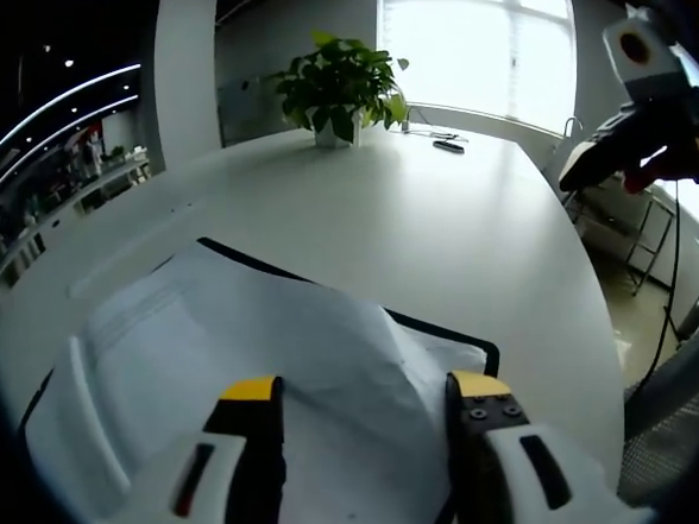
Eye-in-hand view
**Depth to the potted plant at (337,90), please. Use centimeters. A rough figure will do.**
Approx. 52 centimeters

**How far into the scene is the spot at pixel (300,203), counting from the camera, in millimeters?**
Approx. 327 millimeters

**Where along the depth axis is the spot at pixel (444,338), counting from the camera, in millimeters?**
Approx. 148 millimeters

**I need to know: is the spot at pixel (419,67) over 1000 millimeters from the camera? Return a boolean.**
True

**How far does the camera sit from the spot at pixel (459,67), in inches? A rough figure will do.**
Approx. 58 inches

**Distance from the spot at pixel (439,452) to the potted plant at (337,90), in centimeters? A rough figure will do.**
Approx. 67 centimeters

